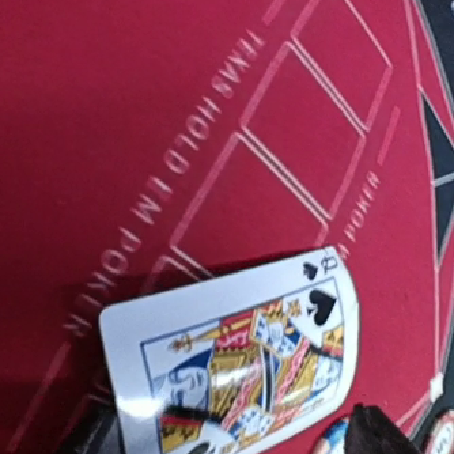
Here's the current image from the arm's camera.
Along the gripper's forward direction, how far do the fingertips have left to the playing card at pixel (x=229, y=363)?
The forward offset of the playing card at pixel (x=229, y=363) from the gripper's fingertips along the gripper's axis is 1.7 cm.

